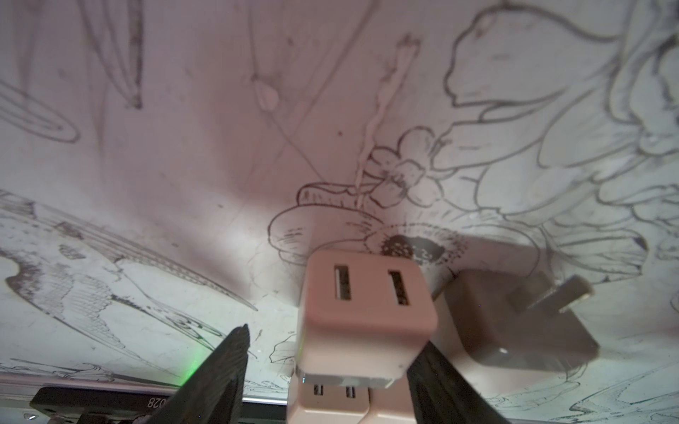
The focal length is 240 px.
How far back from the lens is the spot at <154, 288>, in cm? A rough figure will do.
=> 10 cm
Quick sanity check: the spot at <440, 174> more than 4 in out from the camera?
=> no
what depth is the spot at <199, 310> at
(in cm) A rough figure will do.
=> 11 cm
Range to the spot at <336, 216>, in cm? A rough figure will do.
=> 8 cm
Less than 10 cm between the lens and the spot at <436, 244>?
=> yes
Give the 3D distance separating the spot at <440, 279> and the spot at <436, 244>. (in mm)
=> 21 mm
